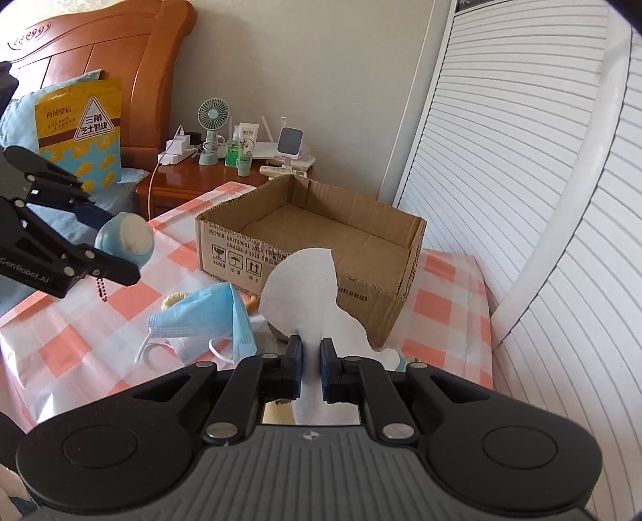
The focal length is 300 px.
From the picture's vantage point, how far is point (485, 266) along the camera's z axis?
51.0cm

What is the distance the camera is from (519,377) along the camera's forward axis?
0.326 meters

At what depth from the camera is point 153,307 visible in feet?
0.998

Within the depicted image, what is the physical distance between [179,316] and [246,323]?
0.224ft

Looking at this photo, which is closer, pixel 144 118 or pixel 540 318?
pixel 540 318

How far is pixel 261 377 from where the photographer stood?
0.092 meters

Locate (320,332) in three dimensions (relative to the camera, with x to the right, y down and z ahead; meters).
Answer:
(0.003, 0.029, 0.150)

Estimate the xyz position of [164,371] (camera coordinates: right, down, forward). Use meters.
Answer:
(-0.139, 0.090, 0.245)

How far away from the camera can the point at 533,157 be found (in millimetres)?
378

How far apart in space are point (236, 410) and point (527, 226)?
50.8 cm

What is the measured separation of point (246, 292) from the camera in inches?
13.72

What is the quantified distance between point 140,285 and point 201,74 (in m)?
0.869

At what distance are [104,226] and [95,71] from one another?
94.5cm

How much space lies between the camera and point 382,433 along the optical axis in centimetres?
6.0

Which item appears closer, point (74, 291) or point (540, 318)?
point (74, 291)

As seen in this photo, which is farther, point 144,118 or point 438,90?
point 438,90

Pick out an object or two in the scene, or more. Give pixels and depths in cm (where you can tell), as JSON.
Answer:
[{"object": "cream scrunchie", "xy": [173, 299]}, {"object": "blue face mask", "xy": [204, 316], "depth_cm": 27.0}, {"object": "small fan", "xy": [212, 120], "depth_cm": 76.0}, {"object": "wooden nightstand", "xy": [176, 180], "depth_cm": 70.4}]

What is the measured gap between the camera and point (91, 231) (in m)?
0.535
